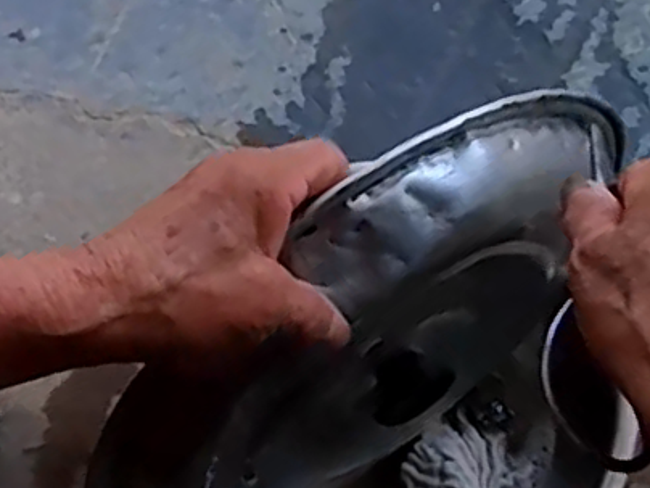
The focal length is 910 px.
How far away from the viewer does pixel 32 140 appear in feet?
2.623

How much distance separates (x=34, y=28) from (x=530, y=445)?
0.570m

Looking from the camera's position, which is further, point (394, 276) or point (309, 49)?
point (309, 49)

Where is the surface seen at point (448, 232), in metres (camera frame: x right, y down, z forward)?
(0.053, -0.005, 0.394)

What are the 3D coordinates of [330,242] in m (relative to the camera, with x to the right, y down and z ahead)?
(0.002, -0.001, 0.374)

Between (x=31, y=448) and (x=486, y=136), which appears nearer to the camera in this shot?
(x=486, y=136)

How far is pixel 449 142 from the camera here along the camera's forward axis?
389mm

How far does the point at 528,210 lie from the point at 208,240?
179 mm

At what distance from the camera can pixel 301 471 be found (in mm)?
522

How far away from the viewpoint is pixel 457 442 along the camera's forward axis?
0.628 meters

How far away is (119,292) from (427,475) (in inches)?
14.66

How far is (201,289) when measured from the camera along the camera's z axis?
0.313 metres

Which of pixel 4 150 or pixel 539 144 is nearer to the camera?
pixel 539 144

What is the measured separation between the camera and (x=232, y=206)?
12.89 inches

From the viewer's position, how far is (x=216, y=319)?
12.46 inches

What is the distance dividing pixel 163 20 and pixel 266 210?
55.4cm

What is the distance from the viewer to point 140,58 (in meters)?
0.814

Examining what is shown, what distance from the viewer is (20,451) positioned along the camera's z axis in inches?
27.53

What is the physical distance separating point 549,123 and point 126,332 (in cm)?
22.9

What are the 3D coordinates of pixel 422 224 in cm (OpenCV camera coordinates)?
(4.1, -0.8, 38.7)

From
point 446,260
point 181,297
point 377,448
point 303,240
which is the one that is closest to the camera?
point 181,297

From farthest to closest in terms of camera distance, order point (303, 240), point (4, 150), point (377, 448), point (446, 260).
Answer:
point (4, 150) → point (377, 448) → point (446, 260) → point (303, 240)

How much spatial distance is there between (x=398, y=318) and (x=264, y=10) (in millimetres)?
477
